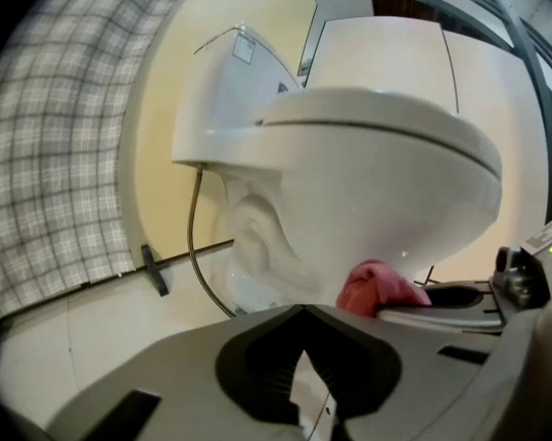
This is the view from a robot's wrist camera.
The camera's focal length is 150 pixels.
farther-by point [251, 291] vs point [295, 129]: 0.22 m
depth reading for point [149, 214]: 0.39 m
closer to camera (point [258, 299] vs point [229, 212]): point [258, 299]
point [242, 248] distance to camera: 0.41 m
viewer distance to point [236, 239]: 0.43 m
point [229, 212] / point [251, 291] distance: 0.23 m
